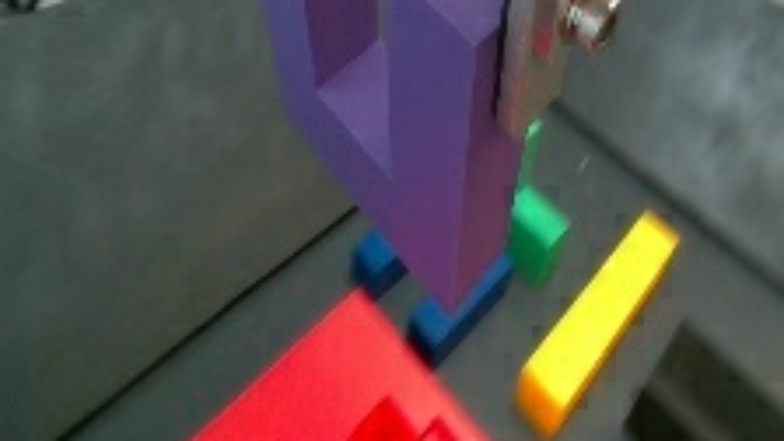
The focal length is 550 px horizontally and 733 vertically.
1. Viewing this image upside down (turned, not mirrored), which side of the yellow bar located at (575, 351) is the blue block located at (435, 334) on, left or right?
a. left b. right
b
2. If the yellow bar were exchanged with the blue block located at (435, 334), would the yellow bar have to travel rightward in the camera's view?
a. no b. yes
a
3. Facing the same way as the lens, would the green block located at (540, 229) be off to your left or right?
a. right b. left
a
